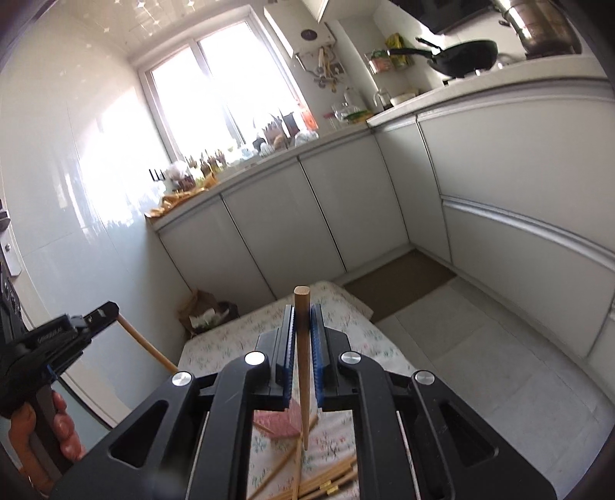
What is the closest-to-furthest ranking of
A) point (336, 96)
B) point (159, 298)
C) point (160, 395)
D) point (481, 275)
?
point (160, 395) → point (481, 275) → point (159, 298) → point (336, 96)

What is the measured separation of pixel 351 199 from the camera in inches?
44.56

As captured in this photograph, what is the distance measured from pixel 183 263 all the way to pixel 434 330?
119.9 cm

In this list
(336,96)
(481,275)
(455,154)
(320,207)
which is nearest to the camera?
(455,154)

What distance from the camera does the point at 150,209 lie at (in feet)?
3.516

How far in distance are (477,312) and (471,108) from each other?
2.335ft

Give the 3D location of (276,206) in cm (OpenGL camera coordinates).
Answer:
(-12.8, 22.6, -109.8)

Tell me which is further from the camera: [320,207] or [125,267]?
[320,207]

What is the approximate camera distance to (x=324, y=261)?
1220 millimetres

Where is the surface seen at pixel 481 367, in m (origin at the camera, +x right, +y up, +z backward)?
(0.559, -0.353, -0.523)

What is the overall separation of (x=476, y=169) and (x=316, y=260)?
86.3 cm

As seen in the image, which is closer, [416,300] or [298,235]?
[416,300]

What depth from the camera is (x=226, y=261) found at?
115.1 cm

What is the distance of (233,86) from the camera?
1422 millimetres

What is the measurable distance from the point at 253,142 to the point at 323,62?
0.785 metres

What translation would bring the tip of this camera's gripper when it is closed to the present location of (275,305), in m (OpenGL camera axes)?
(-0.095, -0.135, -0.652)

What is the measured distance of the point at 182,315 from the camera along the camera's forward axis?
0.958 meters

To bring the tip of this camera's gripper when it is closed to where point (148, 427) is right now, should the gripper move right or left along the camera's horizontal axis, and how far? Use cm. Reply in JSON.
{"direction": "left", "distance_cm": 4.7}

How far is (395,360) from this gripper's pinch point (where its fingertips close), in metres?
0.374

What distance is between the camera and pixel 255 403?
63mm

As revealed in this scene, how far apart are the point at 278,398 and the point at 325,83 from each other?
1.821m

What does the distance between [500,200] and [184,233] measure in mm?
1293

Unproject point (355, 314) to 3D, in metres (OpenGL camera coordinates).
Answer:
(0.137, -0.157, -0.600)

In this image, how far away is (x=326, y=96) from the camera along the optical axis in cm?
140.5

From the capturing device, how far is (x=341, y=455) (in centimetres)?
27.3

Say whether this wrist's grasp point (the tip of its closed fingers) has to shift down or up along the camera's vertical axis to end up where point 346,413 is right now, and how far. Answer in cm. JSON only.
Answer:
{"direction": "down", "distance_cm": 24.5}

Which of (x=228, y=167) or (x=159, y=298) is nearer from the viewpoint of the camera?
(x=159, y=298)
